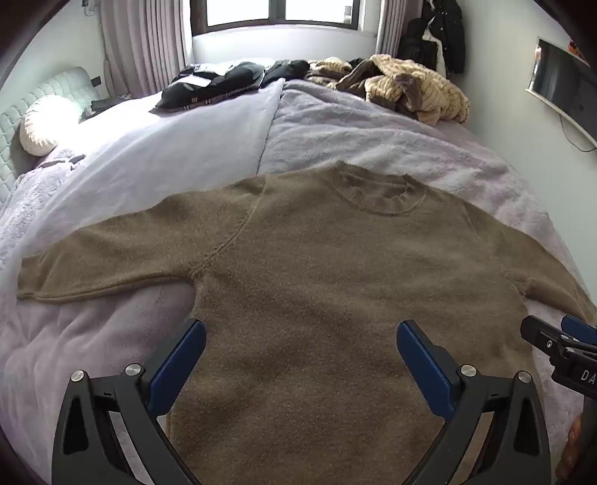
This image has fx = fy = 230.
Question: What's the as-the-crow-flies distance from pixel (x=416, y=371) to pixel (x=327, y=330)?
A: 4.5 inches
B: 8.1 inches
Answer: A

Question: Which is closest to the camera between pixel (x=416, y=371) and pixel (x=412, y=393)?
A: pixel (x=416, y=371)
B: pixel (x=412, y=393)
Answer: A

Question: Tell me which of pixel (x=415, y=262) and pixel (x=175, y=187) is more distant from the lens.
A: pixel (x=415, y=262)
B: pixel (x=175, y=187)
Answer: B

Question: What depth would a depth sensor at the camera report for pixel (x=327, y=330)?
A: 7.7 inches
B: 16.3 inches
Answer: A

